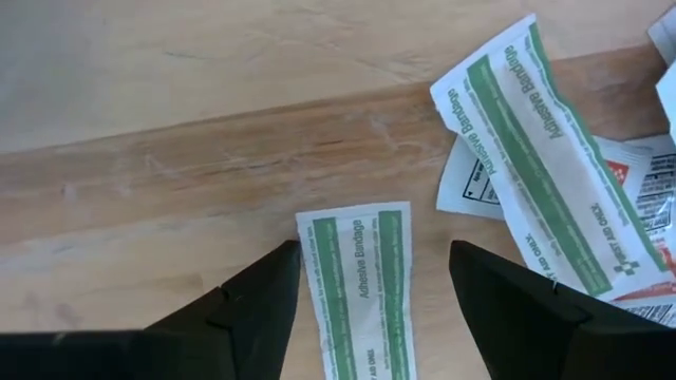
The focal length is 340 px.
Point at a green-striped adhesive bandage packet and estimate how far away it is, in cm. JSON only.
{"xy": [355, 238], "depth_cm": 9.4}
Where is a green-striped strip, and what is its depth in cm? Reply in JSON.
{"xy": [324, 225], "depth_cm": 9.3}
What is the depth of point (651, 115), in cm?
8.6
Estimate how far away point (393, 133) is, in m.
0.085
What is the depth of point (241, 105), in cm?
8.1
